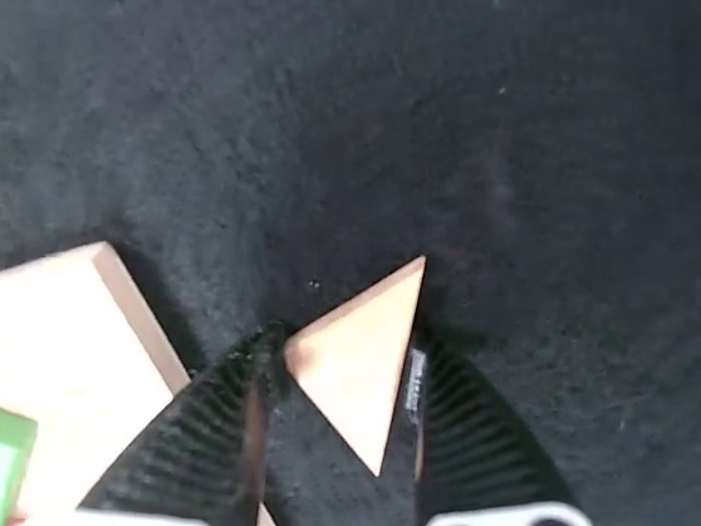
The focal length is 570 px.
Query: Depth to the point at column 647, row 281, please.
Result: Looks like 10.1 cm.
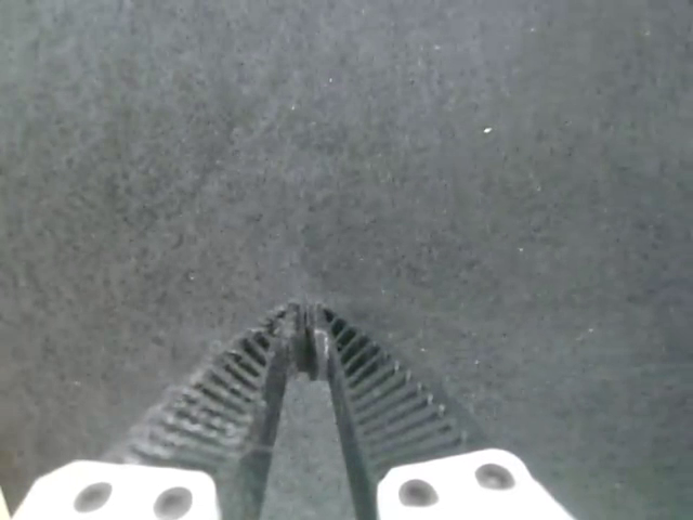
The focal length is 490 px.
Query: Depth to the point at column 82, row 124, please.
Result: Looks like 12.9 cm.
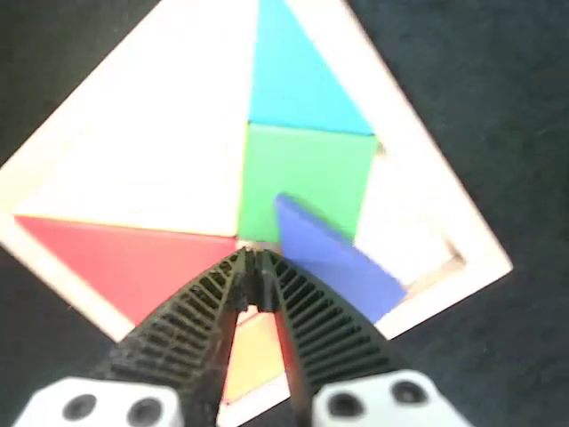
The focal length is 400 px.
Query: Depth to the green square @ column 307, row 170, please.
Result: Looks like 11.6 cm.
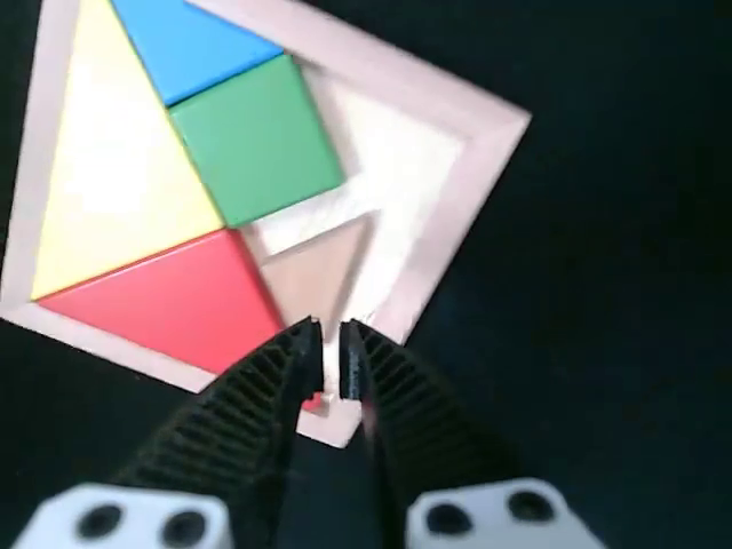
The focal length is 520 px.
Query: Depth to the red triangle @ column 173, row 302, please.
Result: Looks like 16.0 cm.
